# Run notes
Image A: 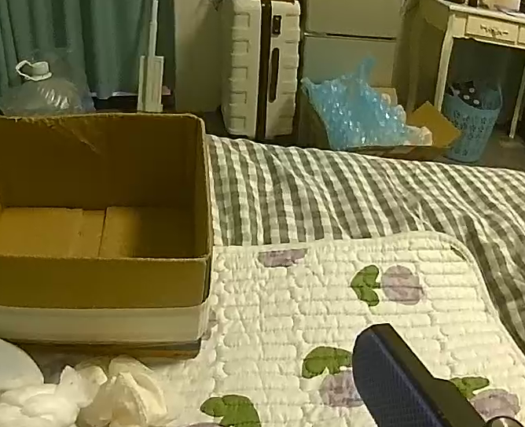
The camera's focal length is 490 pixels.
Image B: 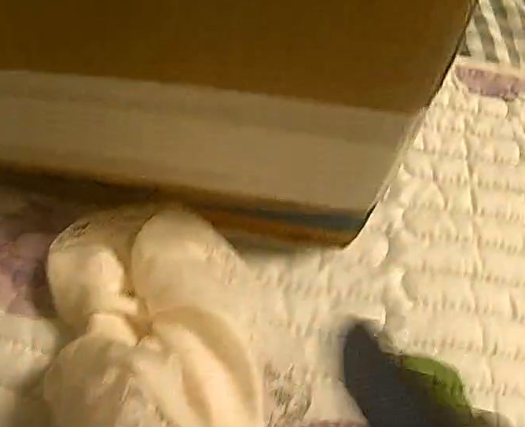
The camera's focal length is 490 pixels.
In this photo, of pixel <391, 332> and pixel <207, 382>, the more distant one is pixel <391, 332>.
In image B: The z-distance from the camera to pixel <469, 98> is 21.9 cm.
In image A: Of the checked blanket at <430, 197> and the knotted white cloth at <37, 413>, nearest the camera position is the knotted white cloth.
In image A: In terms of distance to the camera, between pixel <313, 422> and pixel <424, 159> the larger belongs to pixel <424, 159>.
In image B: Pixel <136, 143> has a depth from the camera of 12.4 cm.
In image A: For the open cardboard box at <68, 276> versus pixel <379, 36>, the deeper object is pixel <379, 36>.
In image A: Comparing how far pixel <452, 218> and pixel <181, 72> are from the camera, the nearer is pixel <452, 218>.
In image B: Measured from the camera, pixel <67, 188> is 14.9 cm away.
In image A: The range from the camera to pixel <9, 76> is 208.4 cm.
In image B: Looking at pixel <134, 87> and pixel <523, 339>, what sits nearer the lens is pixel <134, 87>.
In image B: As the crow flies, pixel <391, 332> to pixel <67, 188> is 11.5 cm.
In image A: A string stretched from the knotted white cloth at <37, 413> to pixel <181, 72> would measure 213.9 cm.
